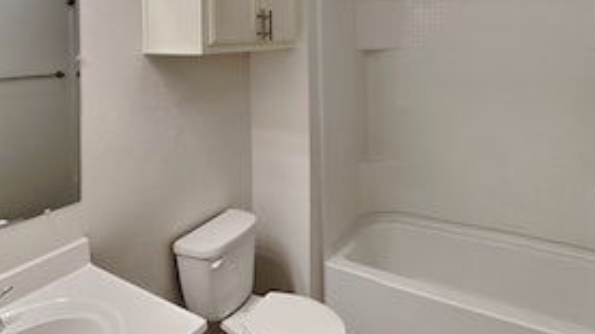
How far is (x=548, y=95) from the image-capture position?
2617 millimetres

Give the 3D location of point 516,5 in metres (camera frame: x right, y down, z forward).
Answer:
(1.11, -0.85, 2.58)

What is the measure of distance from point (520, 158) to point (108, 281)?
7.22 ft

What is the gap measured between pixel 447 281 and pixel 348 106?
3.62ft

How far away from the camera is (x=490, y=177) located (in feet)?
9.27

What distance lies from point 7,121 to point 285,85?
4.18 ft

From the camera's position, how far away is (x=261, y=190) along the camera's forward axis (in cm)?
249

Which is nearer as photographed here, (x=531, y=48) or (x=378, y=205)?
(x=531, y=48)

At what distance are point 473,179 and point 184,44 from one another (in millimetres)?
1886

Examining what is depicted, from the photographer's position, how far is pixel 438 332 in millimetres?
2245

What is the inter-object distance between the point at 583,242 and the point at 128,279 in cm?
221

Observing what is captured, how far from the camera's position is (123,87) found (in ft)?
5.49

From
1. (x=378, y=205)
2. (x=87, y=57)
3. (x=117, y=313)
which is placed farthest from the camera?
(x=378, y=205)

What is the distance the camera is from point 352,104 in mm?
2815

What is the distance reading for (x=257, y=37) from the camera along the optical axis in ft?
6.38

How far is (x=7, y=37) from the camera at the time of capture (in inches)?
51.5

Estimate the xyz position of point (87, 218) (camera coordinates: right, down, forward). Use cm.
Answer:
(-71, 17, 159)

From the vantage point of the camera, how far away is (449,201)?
2936mm

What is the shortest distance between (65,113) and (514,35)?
223cm

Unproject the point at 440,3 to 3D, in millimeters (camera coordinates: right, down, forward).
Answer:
(775, -922, 2726)

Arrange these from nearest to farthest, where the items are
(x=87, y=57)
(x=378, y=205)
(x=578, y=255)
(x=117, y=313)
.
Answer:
(x=117, y=313) < (x=87, y=57) < (x=578, y=255) < (x=378, y=205)

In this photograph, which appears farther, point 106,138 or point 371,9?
point 371,9

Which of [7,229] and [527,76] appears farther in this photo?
[527,76]
